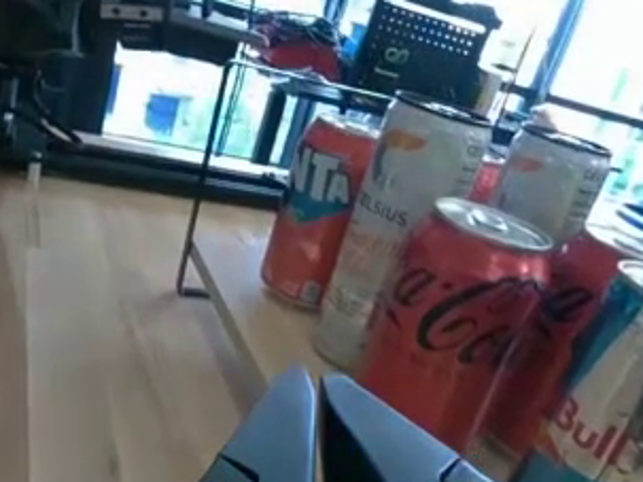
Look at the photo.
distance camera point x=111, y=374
approximately 16.1 inches
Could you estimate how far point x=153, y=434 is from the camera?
approximately 14.6 inches
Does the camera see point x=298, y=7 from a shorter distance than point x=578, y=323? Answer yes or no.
no
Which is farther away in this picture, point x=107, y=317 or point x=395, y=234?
point x=107, y=317
